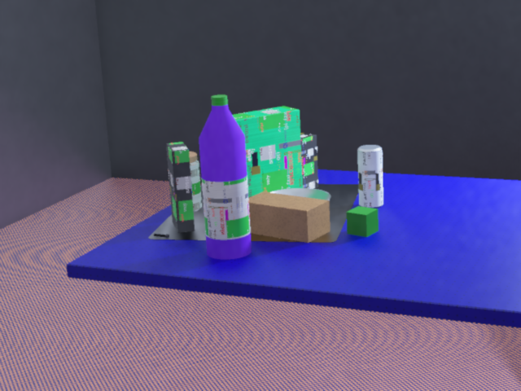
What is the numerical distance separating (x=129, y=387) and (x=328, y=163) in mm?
2536

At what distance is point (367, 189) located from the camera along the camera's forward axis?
2.265 m

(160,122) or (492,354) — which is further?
(160,122)

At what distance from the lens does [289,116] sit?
7.601 ft

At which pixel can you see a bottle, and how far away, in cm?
(225, 184), 196.3 cm

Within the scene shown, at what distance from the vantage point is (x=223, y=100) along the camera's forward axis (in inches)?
76.82

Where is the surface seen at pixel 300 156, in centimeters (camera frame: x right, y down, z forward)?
(9.2, -8.8, 235.5)

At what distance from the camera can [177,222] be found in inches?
85.60

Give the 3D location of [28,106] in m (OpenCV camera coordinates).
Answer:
(-1.266, -0.487, 5.666)

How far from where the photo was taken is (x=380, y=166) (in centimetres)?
226.0

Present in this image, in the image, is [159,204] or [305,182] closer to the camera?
[305,182]

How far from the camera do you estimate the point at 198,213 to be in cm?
231.7

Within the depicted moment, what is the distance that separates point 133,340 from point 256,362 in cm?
53.5

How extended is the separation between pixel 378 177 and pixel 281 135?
238mm

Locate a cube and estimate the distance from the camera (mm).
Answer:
(362,221), 2086 mm

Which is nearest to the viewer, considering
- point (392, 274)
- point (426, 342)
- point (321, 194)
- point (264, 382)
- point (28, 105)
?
point (392, 274)

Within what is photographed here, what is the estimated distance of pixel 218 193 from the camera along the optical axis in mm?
1969

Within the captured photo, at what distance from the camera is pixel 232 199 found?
77.67 inches

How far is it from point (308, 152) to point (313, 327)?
5.582 feet
